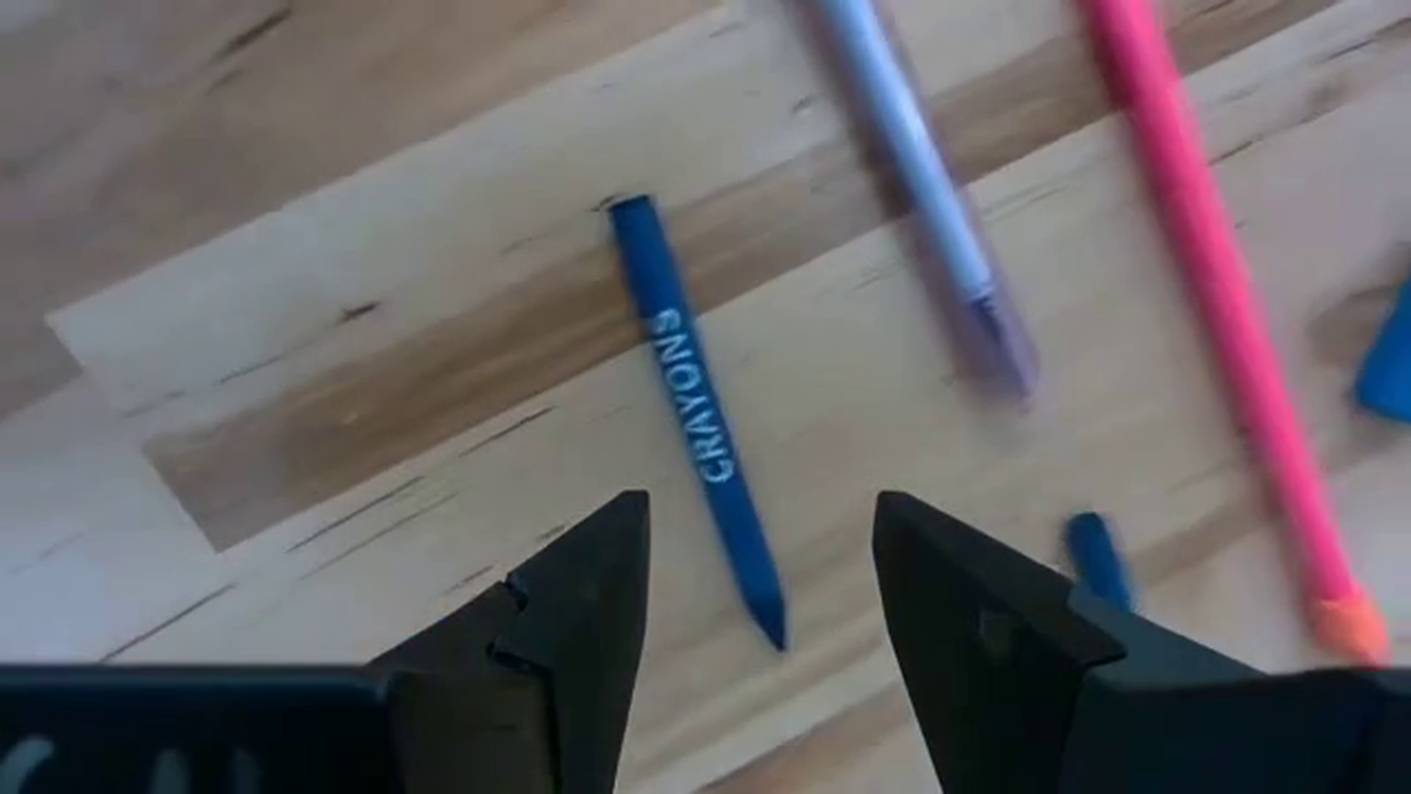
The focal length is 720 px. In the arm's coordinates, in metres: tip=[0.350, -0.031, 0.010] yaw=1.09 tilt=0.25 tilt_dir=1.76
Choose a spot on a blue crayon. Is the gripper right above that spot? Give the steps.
Blue crayon: pixel (699, 459)
Going straight down, the gripper lands at: (742, 485)
Error right in the picture ≈ -0.007 m
Error up in the picture ≈ 0.005 m
Picture right, in the arm's axes = (cos(yaw), sin(yaw)) = (cos(1.09), sin(1.09)) = (0.462, 0.887)
Picture up, in the arm's axes = (-sin(yaw), cos(yaw)) = (-0.887, 0.462)
Move = error right * picture right + error up * picture up = -0.007 * (0.462, 0.887) + 0.005 * (-0.887, 0.462) = (-0.008, -0.004) m
New position = tip + move = (0.350, -0.031) + (-0.008, -0.004) = (0.342, -0.035) m
Distance to move = sqrt((-0.008)^2 + (-0.004)^2) = 0.009 m
Lined up (within 0.02 m)? 0.009 < 0.02, so yes
